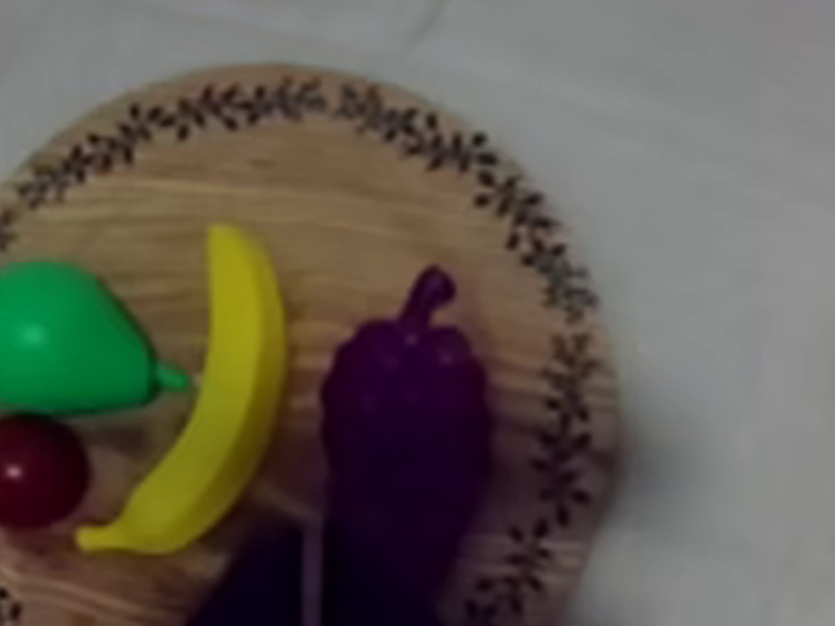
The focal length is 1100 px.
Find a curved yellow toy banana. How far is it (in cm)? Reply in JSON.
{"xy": [193, 486], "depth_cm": 41.5}
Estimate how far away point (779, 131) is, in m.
0.461
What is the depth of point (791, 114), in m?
0.462
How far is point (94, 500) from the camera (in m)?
0.449
